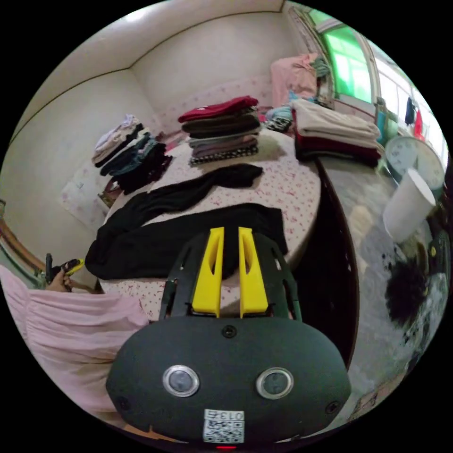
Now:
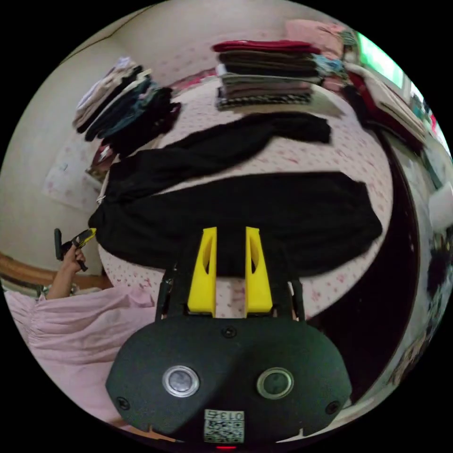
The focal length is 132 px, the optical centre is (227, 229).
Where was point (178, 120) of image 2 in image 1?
[166, 171]
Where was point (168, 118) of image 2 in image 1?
[159, 169]
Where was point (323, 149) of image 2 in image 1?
[243, 192]
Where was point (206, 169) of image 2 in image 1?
[166, 211]
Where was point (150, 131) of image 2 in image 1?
[146, 178]
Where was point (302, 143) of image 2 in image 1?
[229, 189]
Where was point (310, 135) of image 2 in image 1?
[234, 182]
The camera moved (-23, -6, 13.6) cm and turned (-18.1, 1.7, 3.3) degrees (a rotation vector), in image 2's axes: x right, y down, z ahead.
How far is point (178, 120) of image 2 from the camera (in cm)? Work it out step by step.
Match in image 1: (166, 171)
Lens distortion: too large to triangulate
Depth: about 50.9 cm
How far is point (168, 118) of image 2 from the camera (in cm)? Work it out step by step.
Match in image 1: (159, 169)
Lens distortion: too large to triangulate
Depth: about 46.2 cm
